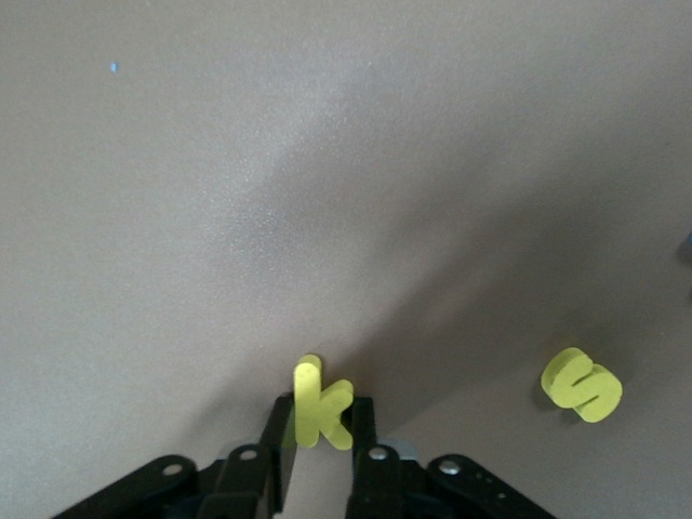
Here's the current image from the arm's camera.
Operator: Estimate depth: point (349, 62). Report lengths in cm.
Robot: About 13.6 cm.
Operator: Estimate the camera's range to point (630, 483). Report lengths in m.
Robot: About 0.156 m.
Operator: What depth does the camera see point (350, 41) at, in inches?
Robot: About 5.3 in.
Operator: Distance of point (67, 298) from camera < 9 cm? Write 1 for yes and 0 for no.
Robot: 0
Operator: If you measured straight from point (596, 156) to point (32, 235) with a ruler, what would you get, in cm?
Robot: About 20.0 cm.
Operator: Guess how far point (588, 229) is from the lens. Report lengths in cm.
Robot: About 14.1 cm.
